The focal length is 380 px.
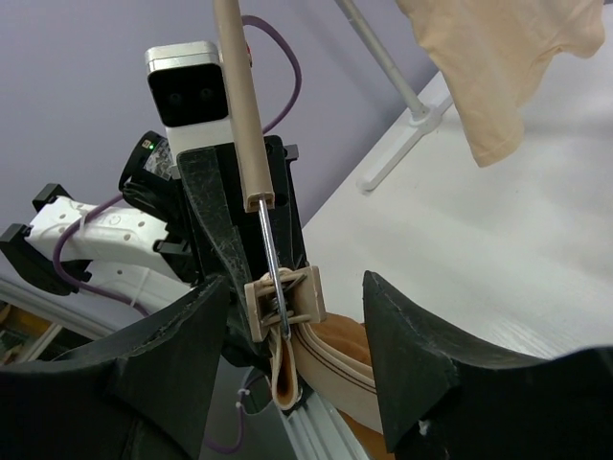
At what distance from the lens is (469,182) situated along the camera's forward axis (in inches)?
22.80

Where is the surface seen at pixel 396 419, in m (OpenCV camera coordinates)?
(0.022, 0.046, 0.093)

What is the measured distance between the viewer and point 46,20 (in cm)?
59.2

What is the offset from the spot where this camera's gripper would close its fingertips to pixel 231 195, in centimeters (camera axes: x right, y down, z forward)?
(-3.9, -4.0, 7.0)

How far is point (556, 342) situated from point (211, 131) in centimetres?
37.7

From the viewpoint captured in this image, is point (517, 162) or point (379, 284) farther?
point (517, 162)

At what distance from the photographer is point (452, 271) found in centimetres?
50.5

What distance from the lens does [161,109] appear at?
228 mm

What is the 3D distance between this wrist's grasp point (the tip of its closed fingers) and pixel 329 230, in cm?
62.3

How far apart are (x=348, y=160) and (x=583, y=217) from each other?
51.9cm

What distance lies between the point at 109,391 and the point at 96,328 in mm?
826

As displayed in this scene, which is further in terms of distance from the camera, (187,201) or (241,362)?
(241,362)

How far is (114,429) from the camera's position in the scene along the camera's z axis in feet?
0.207

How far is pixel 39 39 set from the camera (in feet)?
1.958

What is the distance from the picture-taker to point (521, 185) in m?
0.510

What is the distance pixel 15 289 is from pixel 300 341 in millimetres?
766

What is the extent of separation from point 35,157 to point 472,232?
724 mm

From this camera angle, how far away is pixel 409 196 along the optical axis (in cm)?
65.9

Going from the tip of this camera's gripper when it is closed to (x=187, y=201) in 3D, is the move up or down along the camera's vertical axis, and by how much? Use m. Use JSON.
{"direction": "up", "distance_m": 0.037}

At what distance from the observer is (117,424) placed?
2.50 inches

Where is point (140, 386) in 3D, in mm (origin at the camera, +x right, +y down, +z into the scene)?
(-32, 29, 72)

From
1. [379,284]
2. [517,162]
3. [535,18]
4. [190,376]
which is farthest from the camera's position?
[517,162]

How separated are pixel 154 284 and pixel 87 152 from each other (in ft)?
1.086

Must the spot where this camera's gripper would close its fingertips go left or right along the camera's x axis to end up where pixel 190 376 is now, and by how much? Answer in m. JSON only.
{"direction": "left", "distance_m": 0.026}

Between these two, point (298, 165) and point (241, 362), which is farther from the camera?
point (298, 165)

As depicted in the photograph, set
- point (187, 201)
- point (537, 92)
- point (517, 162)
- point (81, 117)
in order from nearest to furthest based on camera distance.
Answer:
point (187, 201) < point (517, 162) < point (537, 92) < point (81, 117)

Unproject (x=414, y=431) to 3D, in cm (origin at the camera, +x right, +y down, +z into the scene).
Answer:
(2.2, 4.1, 7.8)
